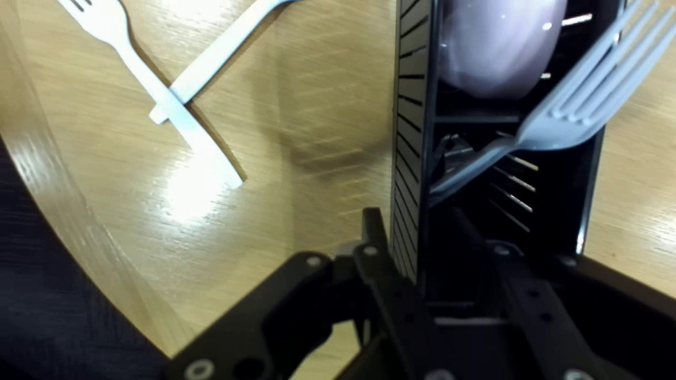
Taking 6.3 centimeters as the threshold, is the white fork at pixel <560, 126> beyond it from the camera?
yes
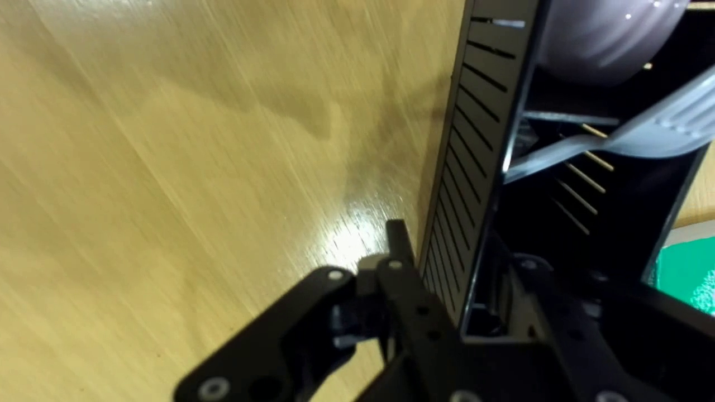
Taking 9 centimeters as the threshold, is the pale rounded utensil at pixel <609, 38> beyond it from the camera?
yes
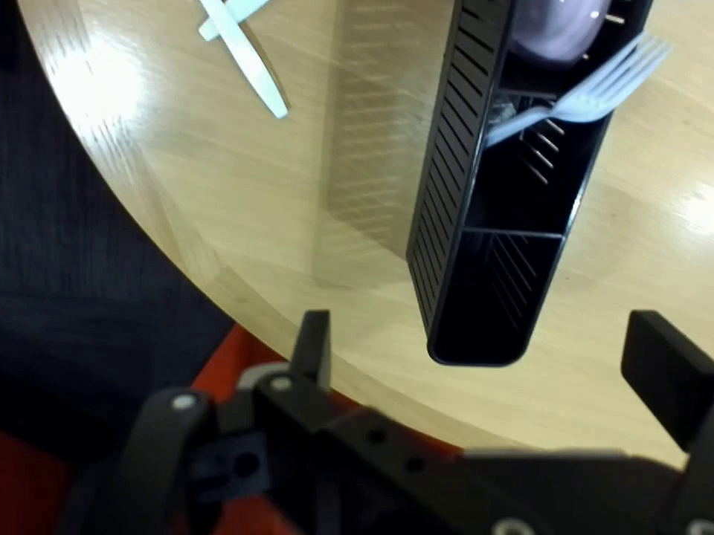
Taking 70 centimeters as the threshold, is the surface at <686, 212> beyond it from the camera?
no
